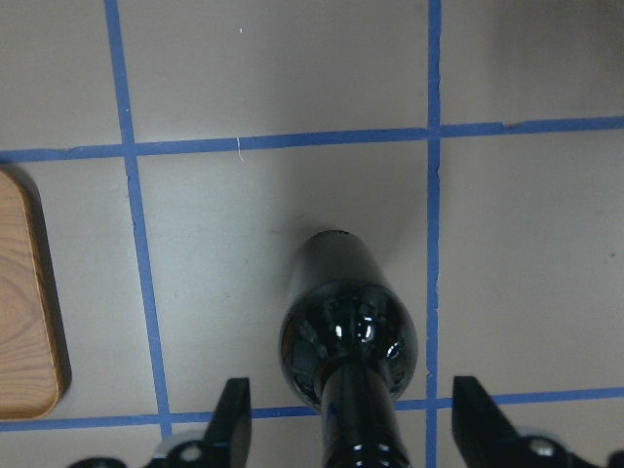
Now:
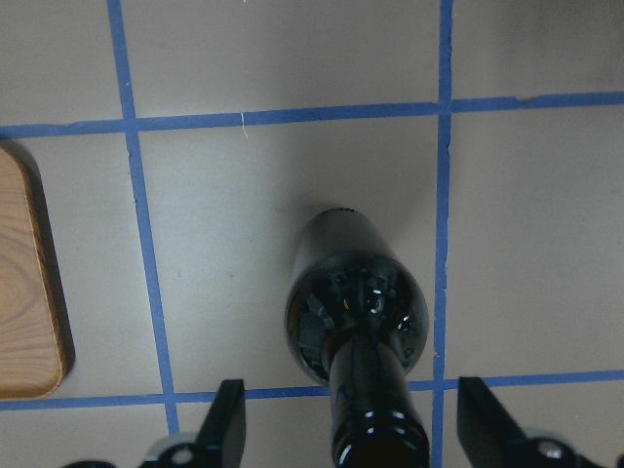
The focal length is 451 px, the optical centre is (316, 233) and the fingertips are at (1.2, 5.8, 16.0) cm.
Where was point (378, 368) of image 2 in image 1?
[367, 399]
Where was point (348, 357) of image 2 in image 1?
[339, 387]
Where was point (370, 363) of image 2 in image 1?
[360, 394]
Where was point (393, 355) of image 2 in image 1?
[382, 384]
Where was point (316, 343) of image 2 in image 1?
[309, 369]
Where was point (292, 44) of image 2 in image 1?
[286, 72]
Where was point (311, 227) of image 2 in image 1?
[305, 249]
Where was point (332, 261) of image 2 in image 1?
[325, 289]
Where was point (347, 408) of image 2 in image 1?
[337, 440]
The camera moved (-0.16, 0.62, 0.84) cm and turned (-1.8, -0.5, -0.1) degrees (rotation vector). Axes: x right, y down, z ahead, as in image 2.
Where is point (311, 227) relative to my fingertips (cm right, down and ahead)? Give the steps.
In image 1: (305, 249)
Lens distortion: small
With the camera's turn undone = (305, 249) rotated by (1.8, 0.5, 0.1) degrees = (309, 235)
Shift in y = 235 − 227 = 8 px, too small to triangulate
Depth ≈ 34.5 cm
Right of the camera = (x − centre x) × depth ÷ focal length = (311 − 316) × 34.5 ÷ 451 = -0.4 cm
Down from the camera = (y − centre y) × depth ÷ focal length = (227 − 233) × 34.5 ÷ 451 = -0.5 cm
From the fingertips = (right, down, depth) − fingertips = (-0.4, -0.5, 34.5) − (1.2, 5.8, 16.0) = (-1.6, -6.3, 18.5) cm
Between the fingers? no
